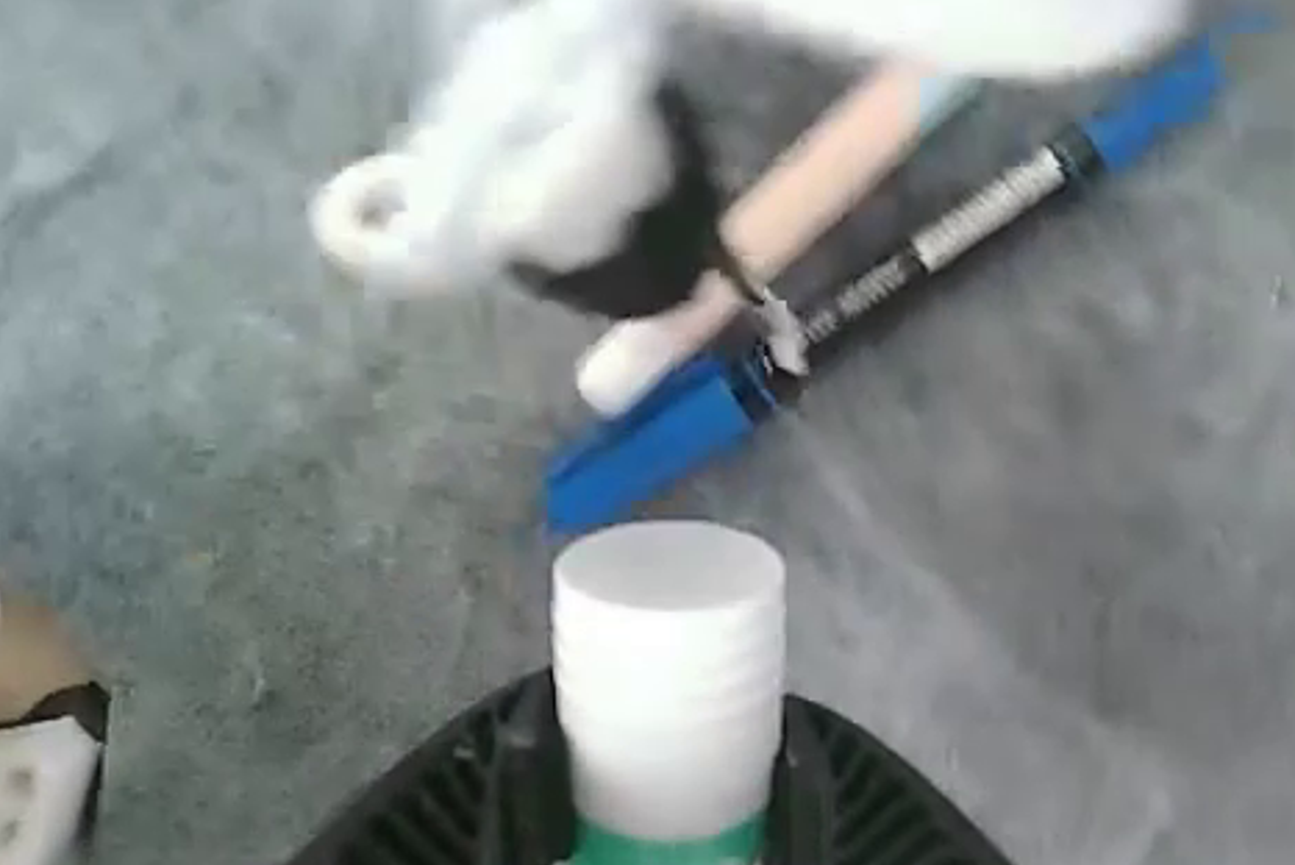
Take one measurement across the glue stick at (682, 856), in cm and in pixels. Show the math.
Physical size ~ 1.8 cm
Opposite edges: (573, 856), (760, 856)
Apparent size = 760 - 573 = 187 px
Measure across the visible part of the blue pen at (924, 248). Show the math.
Physical size ~ 14.6 cm
Opposite edges: (548, 514), (1213, 44)
Apparent size = sqrt((1213 - 548)**2 + (514 - 44)**2) = 814 px
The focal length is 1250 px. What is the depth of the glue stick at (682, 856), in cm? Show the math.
Depth = focal length * physical size / apparent size = 1250 * 1.8 / 187 = 12.0 cm
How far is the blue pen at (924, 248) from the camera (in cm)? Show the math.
Depth = focal length * physical size / apparent size = 1250 * 14.6 / 814 = 22.4 cm
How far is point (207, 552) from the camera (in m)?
0.240
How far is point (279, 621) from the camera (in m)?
0.241
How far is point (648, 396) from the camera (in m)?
0.231
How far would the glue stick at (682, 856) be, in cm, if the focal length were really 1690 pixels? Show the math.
Depth = focal length * physical size / apparent size = 1690 * 1.8 / 187 = 16.3 cm
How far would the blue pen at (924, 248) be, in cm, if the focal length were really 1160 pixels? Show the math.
Depth = focal length * physical size / apparent size = 1160 * 14.6 / 814 = 20.8 cm
